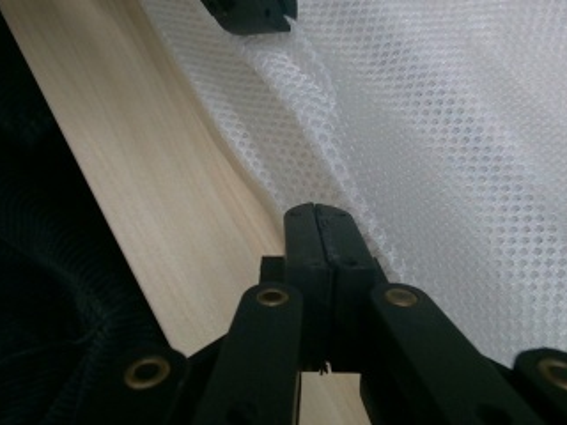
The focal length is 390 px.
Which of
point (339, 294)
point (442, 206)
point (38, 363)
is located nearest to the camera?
point (339, 294)

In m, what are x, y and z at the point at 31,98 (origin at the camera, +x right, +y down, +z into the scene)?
(-0.127, -0.057, 0.191)

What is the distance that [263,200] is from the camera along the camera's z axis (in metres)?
0.155

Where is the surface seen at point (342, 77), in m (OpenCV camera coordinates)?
(0.025, -0.058, 0.164)

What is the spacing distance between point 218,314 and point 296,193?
0.180 ft

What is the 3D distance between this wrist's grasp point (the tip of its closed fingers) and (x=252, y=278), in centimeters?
4.6

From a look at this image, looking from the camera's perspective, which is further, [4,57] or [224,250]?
[4,57]

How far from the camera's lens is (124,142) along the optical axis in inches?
6.46

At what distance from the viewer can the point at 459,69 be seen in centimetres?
16.2

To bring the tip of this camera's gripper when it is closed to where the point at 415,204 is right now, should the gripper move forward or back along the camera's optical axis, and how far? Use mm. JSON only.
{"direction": "forward", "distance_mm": 37}

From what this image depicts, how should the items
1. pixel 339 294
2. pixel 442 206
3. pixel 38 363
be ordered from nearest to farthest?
pixel 339 294 < pixel 442 206 < pixel 38 363

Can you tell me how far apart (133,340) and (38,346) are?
0.178 ft

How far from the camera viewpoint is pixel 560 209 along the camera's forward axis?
146 mm

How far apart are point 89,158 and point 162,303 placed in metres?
0.070

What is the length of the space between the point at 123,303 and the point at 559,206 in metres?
0.175

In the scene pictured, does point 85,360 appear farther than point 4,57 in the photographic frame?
No

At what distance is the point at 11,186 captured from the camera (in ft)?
0.568

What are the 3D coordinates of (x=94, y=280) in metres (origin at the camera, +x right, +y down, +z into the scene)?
(-0.077, 0.028, 0.157)

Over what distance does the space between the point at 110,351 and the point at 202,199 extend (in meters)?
0.072

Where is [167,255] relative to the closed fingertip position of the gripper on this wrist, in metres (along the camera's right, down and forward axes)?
(-0.054, 0.011, 0.040)

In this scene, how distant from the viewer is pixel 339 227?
3.29 inches

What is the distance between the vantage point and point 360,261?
2.69 inches

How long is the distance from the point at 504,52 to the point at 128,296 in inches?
7.39

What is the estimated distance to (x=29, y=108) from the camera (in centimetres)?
19.2

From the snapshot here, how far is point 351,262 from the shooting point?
0.224 feet

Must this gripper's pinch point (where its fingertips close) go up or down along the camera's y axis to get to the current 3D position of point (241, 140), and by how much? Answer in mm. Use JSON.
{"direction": "up", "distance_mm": 36}

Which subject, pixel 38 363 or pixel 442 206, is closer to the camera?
pixel 442 206
